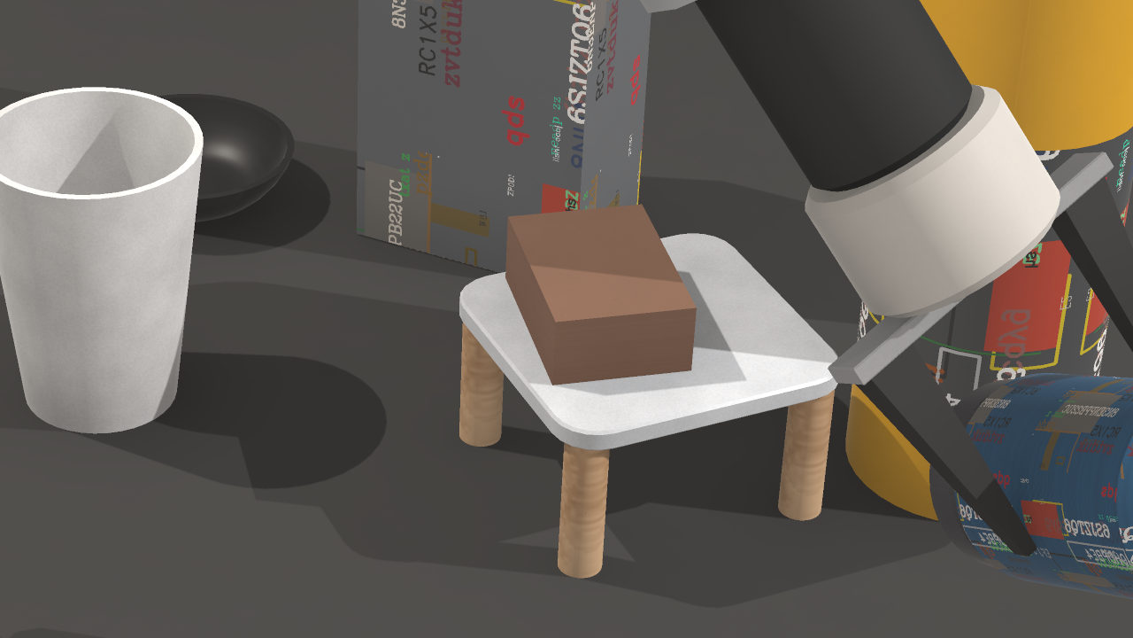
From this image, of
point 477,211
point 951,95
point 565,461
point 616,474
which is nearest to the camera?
point 951,95

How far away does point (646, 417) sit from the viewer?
3.326 feet

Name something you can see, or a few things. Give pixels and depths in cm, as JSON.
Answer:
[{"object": "jar", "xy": [1052, 478], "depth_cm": 85.0}, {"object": "block", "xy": [599, 294], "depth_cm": 102.9}]

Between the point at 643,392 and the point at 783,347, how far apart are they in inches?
2.33

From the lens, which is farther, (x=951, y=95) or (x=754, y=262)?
(x=754, y=262)

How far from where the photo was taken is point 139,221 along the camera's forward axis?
1.045m

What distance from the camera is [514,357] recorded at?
104.1 cm

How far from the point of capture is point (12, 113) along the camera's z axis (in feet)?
3.550

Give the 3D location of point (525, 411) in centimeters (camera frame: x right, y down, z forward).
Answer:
(-1.5, 3.5, 112.3)

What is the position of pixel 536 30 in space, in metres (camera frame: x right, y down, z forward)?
(-0.011, -0.110, 1.139)

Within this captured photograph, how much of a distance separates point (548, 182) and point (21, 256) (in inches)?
8.70

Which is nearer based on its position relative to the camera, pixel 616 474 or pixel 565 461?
pixel 565 461

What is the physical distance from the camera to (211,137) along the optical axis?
126.5 centimetres

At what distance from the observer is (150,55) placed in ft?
4.414

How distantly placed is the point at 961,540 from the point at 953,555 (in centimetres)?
15.1

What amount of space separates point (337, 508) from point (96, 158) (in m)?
0.162

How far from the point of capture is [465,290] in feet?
3.530

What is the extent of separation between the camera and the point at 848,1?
80.8 cm
